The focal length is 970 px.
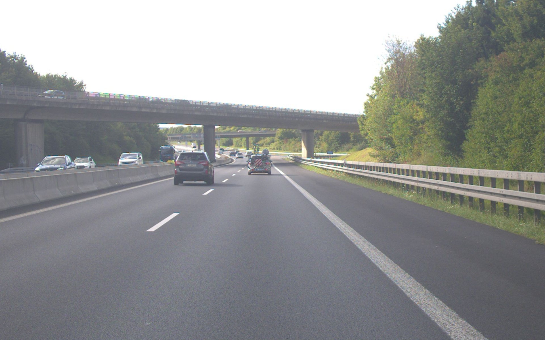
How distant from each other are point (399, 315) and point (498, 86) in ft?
104

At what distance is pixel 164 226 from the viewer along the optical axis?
67.3 ft

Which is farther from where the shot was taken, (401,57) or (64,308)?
(401,57)

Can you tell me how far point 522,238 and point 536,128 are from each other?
15.6 meters

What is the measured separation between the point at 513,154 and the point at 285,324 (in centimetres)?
2948

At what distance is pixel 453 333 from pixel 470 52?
37510mm

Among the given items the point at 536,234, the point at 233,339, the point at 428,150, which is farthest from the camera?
the point at 428,150

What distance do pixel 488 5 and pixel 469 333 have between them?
45634 millimetres

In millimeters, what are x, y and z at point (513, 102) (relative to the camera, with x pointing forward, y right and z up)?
(36892, 9229, 2418)

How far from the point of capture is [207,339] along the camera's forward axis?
8104mm

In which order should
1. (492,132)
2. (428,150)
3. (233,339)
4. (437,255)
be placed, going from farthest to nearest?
(428,150)
(492,132)
(437,255)
(233,339)

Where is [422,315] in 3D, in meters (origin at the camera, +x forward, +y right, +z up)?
(9.39, 1.46, -1.43)

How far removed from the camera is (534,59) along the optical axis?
37.9m

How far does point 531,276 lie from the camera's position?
40.4 feet

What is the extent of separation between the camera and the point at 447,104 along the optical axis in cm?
4493

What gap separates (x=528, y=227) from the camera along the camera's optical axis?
20288 mm

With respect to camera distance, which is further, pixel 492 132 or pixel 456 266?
pixel 492 132

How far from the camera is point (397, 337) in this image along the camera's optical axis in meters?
8.35

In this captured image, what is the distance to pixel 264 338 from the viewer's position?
26.9 feet

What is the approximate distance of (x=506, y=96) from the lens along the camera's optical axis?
38.2 metres

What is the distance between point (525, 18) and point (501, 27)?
371 inches

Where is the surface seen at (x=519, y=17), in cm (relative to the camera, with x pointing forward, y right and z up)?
(4924, 1258, 753)
